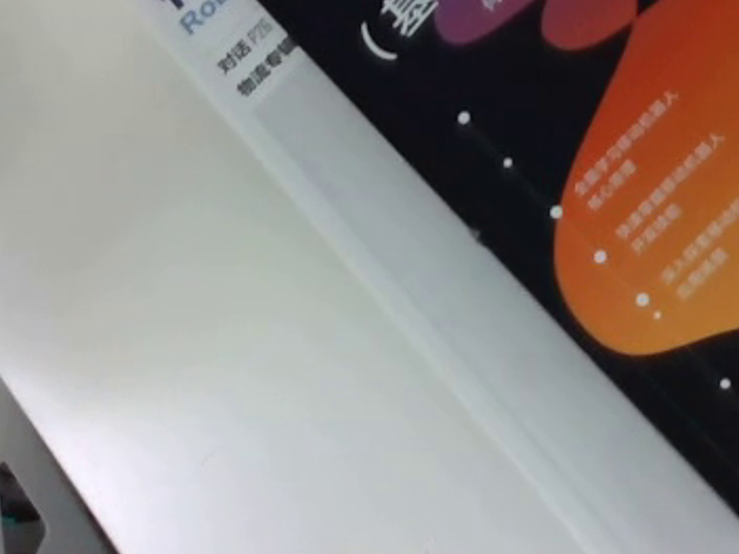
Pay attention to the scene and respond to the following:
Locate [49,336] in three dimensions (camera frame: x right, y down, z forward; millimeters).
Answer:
(-110, 21, 444)

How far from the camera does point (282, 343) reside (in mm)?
401

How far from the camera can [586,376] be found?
1.063 ft

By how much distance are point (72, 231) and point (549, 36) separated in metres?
0.190

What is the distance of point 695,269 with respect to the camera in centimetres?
30.8

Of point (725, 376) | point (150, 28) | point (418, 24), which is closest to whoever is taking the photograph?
point (725, 376)

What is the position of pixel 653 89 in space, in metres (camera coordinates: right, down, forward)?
(0.072, -0.047, 0.320)

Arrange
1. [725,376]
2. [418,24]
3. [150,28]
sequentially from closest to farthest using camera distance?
[725,376] → [418,24] → [150,28]

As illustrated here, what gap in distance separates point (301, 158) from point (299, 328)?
5.6 cm

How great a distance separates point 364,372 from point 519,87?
0.103 meters

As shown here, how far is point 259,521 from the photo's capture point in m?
0.399

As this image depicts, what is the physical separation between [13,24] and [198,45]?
9.9cm

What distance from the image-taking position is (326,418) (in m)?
0.392

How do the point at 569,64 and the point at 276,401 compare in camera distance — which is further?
the point at 276,401

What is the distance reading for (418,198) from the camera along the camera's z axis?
354mm

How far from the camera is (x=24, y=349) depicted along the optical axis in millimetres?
449

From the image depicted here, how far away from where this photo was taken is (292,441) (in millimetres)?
396

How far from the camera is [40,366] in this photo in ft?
1.462

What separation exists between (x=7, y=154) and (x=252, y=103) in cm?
11.8

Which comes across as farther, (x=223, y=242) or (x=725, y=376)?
(x=223, y=242)

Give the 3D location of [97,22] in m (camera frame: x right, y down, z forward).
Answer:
(-0.093, -0.087, 0.447)

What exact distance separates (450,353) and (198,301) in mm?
104
